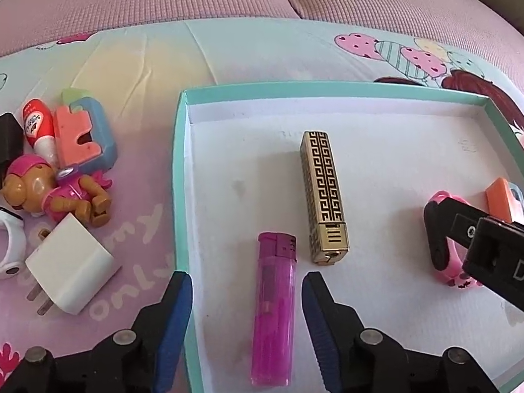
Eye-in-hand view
1. Does nudging the red-white tube toward the right edge of the picture mean closing in on the purple lighter sideways?
Yes
2. If the image centre were the origin and the x-axis pointed left, would the red-white tube's x value be negative or positive?
Positive
